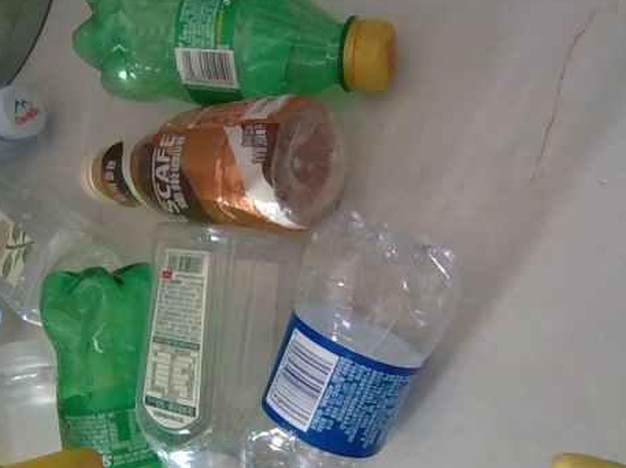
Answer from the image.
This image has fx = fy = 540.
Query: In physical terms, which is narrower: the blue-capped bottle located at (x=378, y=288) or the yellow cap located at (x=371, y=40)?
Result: The yellow cap.
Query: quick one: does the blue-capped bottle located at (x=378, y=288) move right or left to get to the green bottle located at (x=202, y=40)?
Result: Left.
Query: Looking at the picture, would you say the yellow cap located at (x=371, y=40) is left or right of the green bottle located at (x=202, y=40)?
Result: Right.
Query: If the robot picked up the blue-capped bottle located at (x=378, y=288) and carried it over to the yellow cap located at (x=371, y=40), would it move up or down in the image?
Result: Up.
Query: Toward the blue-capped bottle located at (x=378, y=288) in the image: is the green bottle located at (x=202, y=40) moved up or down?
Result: Down.
